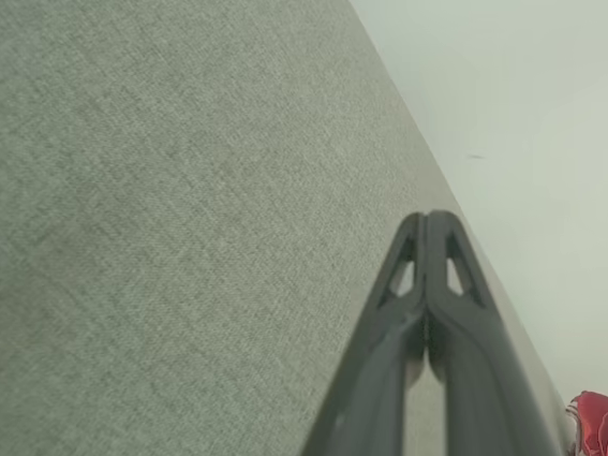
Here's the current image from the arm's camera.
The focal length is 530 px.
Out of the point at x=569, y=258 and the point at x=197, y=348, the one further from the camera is the point at x=569, y=258.
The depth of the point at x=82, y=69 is 0.201 m.
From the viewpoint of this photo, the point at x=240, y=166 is 0.253 m away.
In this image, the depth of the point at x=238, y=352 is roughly 0.219 m.
